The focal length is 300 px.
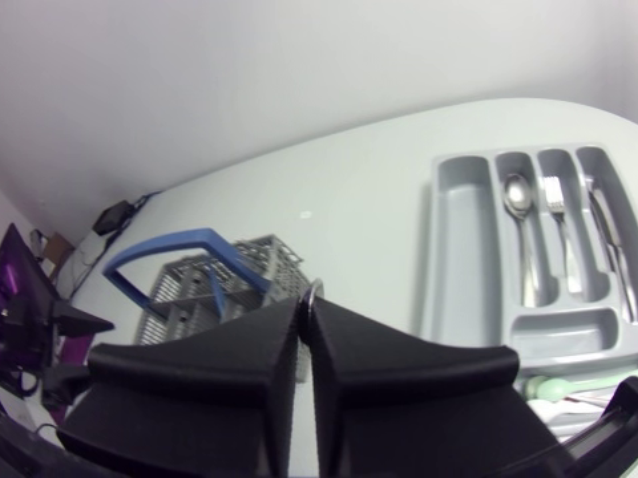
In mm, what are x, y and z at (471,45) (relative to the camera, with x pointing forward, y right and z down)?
(467, 317, -389)

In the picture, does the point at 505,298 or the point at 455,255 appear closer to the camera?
the point at 505,298

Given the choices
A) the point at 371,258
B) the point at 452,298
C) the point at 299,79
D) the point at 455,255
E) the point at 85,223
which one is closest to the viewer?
the point at 452,298

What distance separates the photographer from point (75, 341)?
0.655 meters

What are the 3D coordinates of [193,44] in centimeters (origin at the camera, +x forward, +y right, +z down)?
(56.2, -29.5, -45.9)

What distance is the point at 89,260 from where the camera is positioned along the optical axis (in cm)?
99.4

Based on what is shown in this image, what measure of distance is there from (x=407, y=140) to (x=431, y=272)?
0.342 metres

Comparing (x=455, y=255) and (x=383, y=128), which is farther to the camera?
(x=383, y=128)

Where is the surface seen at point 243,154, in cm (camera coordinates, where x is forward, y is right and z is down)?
(82.2, -21.4, -24.0)

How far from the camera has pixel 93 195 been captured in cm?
115.1

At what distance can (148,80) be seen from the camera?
64.9 centimetres

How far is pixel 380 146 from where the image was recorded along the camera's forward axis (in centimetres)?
58.1

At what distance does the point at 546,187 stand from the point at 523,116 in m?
0.216

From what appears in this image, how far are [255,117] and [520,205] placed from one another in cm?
63.1

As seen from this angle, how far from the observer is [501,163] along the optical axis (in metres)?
0.358

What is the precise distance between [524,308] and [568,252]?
0.397ft

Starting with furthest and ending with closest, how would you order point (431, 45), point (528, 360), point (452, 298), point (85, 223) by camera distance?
point (85, 223)
point (431, 45)
point (452, 298)
point (528, 360)

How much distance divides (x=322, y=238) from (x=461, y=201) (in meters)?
0.227

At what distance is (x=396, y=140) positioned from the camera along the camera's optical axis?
57.1 cm

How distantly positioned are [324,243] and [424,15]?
48.5cm

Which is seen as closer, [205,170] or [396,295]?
[396,295]

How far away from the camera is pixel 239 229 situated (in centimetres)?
61.2

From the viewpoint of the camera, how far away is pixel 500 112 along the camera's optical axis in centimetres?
48.5
